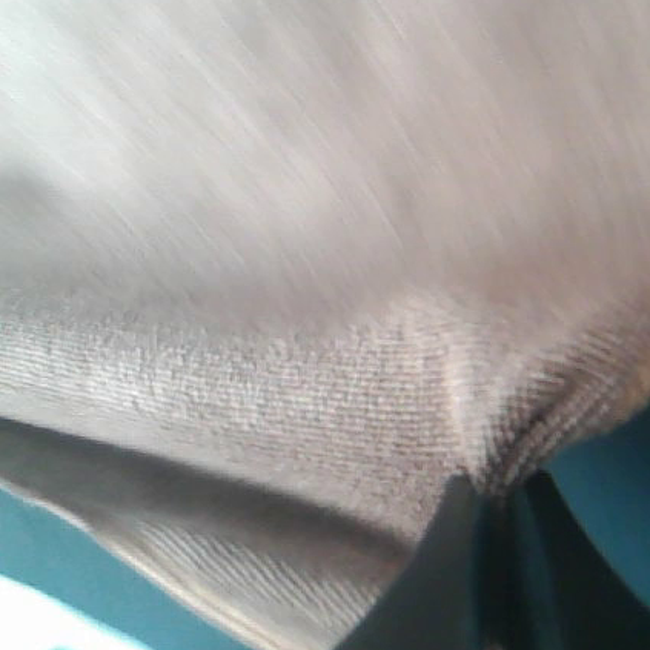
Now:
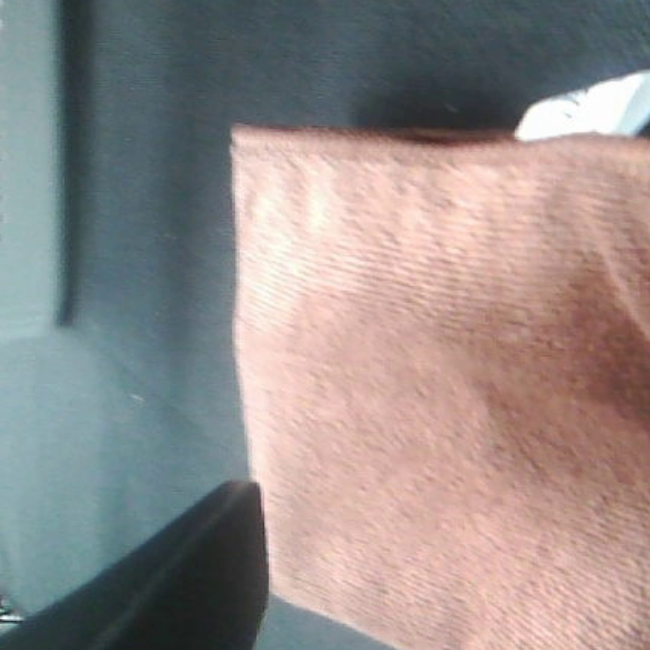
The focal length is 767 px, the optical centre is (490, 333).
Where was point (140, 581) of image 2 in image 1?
on the gripper
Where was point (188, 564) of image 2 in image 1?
on the gripper
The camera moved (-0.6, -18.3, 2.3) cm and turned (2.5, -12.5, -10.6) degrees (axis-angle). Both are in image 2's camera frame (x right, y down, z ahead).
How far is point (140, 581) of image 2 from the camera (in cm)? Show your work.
Match in image 1: it moves with the camera, so can't triangulate
Estimated depth ~ 8.7 cm
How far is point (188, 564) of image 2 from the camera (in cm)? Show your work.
Match in image 1: it moves with the camera, so can't triangulate
Estimated depth ~ 9.2 cm
